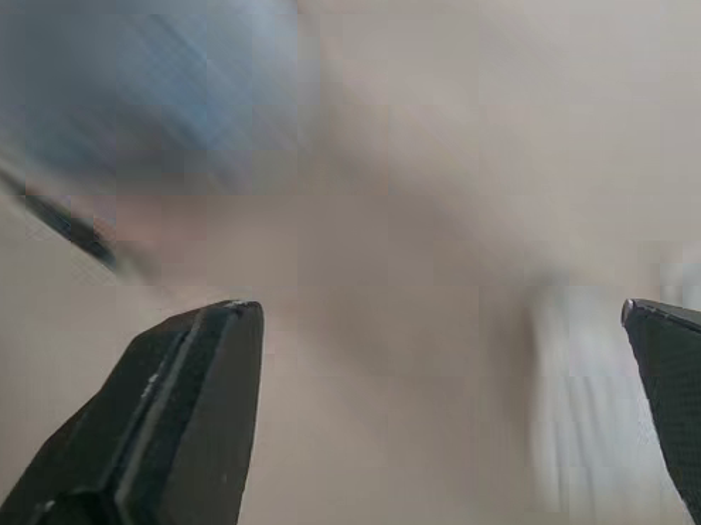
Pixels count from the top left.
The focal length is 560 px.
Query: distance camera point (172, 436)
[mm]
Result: 62
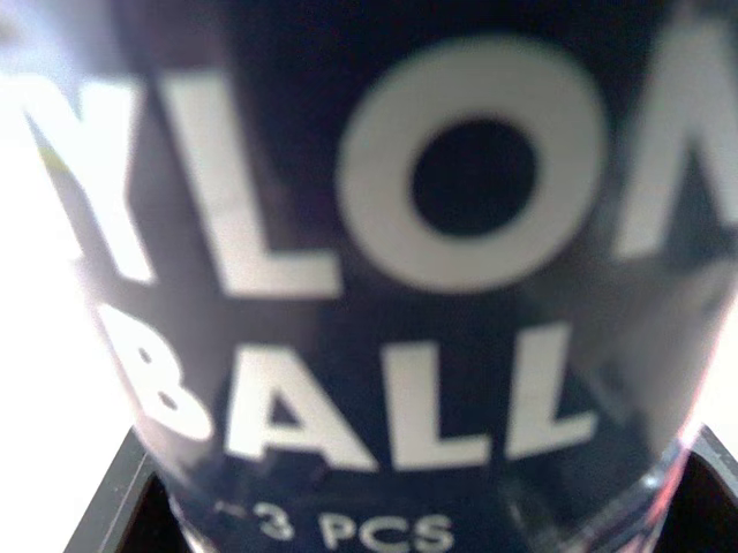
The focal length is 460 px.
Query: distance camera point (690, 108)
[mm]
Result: 34
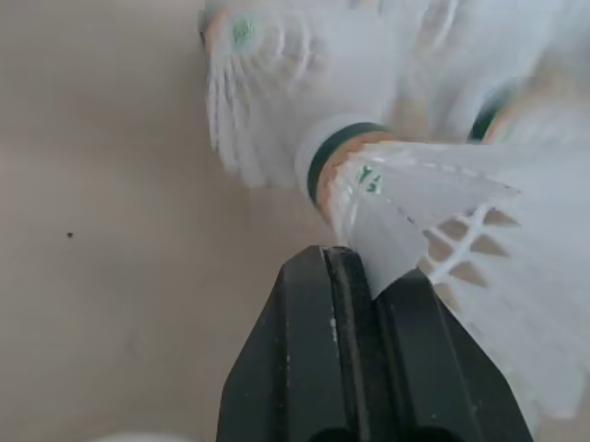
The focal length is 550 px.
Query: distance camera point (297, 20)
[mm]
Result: 185
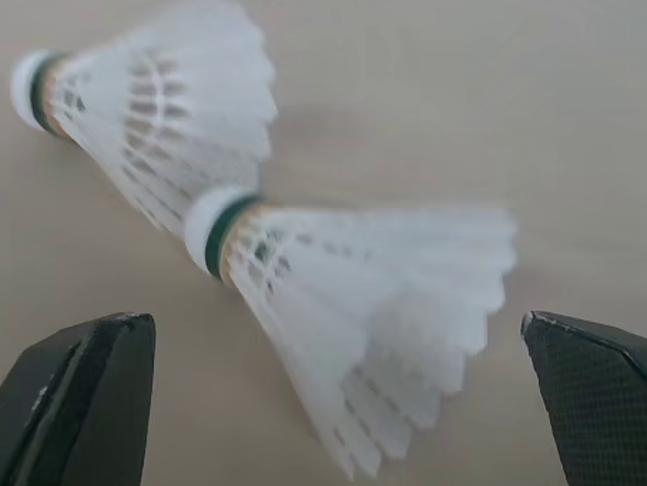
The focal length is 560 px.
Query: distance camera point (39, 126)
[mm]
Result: 163
